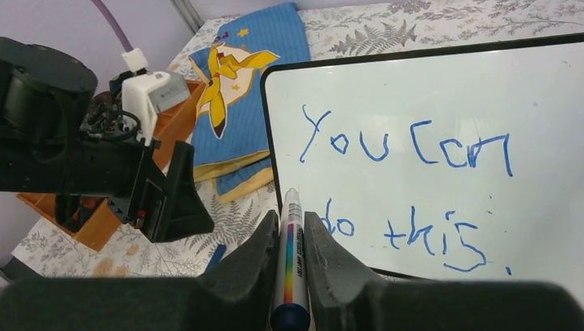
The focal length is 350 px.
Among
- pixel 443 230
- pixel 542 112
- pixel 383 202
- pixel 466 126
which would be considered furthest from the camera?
pixel 383 202

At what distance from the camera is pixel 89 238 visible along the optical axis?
1.787 ft

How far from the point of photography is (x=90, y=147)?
0.306m

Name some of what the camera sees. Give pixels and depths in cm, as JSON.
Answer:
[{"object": "glossy white black-framed whiteboard", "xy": [566, 222], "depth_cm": 25.4}]

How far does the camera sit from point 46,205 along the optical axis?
63.3 cm

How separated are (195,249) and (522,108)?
41.9 centimetres

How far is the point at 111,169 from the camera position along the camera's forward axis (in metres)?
0.320

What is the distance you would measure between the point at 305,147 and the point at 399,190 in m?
0.098

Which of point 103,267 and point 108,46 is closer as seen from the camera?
point 103,267

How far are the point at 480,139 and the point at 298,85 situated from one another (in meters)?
0.161

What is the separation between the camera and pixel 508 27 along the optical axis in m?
0.526

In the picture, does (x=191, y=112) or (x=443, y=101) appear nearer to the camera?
(x=443, y=101)

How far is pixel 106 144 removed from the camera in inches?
12.65

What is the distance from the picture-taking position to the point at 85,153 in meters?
0.301

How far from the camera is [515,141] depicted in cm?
25.4

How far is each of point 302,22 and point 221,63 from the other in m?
0.189

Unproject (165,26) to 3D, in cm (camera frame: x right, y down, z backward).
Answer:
(-32.5, -35.7, -91.6)

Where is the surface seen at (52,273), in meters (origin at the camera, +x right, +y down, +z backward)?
(-0.398, 0.179, -0.576)
